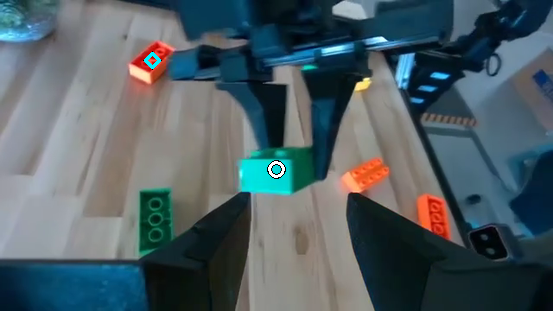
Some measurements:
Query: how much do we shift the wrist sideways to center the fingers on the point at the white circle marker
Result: left: 1.2 cm
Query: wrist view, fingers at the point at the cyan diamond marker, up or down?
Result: up
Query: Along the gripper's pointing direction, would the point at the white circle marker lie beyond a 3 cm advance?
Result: yes
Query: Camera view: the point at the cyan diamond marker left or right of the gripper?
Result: left
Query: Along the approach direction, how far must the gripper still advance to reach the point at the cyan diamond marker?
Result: 32.5 cm
